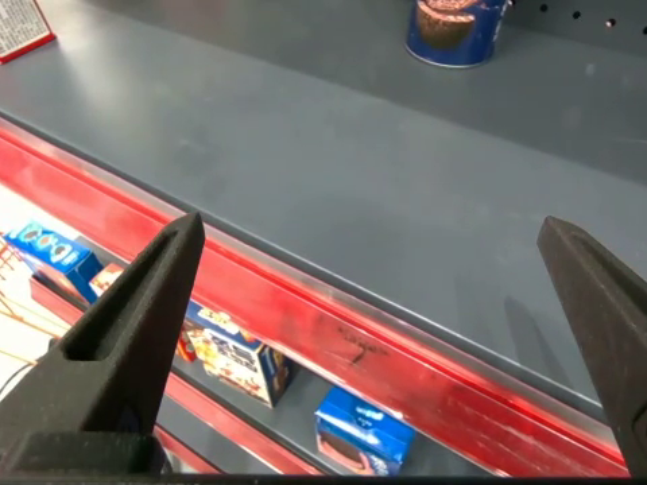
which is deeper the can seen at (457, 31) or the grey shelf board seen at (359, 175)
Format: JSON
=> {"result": "can"}
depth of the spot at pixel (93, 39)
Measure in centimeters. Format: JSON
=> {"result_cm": 29.3}
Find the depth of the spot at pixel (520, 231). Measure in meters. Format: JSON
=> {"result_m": 0.188}
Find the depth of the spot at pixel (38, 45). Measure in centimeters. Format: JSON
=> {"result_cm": 28.5}
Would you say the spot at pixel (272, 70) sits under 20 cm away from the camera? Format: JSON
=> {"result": false}
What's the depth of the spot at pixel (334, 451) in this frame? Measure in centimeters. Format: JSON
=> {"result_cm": 43.5}
